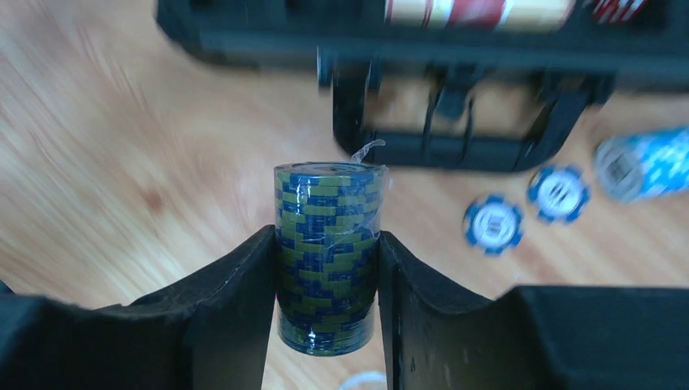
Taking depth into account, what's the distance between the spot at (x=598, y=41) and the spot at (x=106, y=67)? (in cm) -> Around 29.9 centimeters, point to point.
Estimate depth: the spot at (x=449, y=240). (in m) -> 0.233 meters.
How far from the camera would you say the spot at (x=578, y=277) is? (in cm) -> I'd estimate 23.1 centimeters.
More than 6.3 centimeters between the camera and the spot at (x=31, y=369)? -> No.
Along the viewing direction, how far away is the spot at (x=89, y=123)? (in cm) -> I'd say 23.8 centimeters.
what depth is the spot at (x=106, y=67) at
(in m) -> Estimated at 0.237 meters.
